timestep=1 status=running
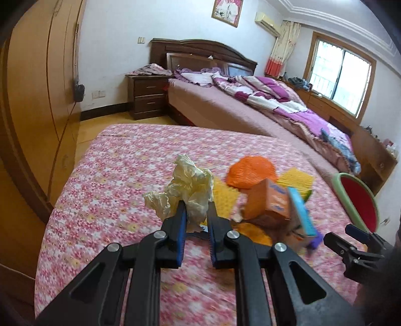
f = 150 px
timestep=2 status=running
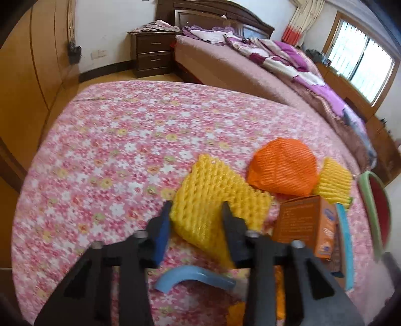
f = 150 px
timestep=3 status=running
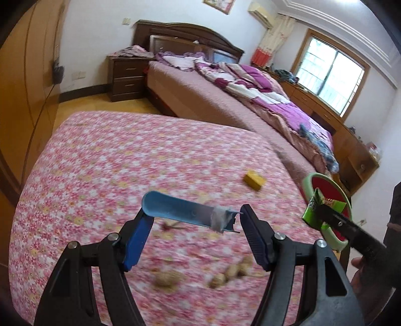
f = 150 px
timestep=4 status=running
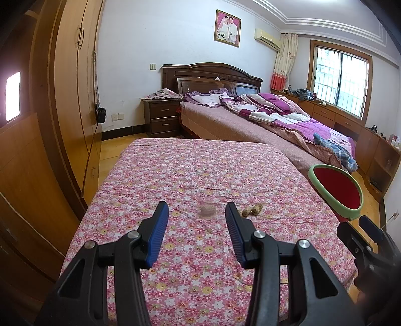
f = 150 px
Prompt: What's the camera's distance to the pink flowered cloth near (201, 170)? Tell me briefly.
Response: About 15.8 inches from the camera.

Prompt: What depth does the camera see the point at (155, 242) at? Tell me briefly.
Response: Estimated at 3.1 inches.

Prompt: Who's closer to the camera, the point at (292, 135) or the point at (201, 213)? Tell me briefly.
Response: Should be the point at (201, 213).

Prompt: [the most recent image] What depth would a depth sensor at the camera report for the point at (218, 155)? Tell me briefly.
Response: Looks like 18.7 inches.

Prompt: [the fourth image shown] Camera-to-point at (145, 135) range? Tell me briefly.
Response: 80.4 inches or so.

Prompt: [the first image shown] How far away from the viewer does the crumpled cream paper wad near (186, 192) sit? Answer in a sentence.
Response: The camera is 4.9 inches from the crumpled cream paper wad near (186, 192).

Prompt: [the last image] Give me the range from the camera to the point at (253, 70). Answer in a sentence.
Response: I'd estimate 101.8 inches.

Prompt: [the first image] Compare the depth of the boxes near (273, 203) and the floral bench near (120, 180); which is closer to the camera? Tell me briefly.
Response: Should be the boxes.

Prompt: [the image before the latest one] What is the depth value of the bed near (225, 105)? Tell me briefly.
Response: Somewhere near 35.8 inches.

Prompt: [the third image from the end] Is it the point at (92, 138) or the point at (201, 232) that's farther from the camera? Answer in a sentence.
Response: The point at (92, 138) sits farther back.

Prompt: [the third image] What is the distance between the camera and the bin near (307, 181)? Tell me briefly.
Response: 12.7 inches or so.

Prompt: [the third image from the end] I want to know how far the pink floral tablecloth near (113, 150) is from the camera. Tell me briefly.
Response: Close to 5.8 inches.

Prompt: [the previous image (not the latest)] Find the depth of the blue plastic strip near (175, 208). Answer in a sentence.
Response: I'd estimate 4.2 inches.

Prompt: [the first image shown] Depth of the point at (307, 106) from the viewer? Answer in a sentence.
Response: The depth is 90.8 inches.

